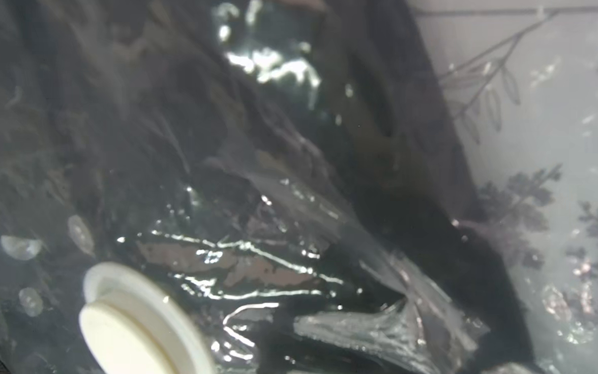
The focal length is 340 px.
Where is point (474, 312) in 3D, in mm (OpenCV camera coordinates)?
(45, 30, 81)

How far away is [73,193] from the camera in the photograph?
11.6cm

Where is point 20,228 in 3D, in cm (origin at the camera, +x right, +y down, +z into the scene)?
(-10.0, 1.5, 13.9)

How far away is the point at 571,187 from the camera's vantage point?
6.4 centimetres

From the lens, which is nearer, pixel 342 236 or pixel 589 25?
pixel 589 25

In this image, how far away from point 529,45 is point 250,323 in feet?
0.340

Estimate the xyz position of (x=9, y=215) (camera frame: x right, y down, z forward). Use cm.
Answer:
(-10.3, 1.0, 13.9)

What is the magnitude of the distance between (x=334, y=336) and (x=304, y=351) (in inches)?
0.52

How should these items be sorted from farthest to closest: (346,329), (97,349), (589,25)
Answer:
(97,349)
(346,329)
(589,25)

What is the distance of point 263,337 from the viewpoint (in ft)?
0.373

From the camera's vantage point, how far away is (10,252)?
15.1 cm

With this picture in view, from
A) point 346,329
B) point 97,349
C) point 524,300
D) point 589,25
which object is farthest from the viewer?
point 97,349

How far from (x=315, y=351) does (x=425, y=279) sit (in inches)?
1.72

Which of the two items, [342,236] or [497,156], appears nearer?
[497,156]

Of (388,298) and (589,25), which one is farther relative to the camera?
(388,298)

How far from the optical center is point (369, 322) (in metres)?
0.093

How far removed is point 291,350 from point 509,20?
101 mm

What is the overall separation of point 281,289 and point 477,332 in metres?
0.057

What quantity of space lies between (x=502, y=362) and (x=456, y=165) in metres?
0.051

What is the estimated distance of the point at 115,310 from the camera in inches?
4.57

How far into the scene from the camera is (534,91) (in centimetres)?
6.0

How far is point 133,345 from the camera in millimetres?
114

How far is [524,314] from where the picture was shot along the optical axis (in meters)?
0.075
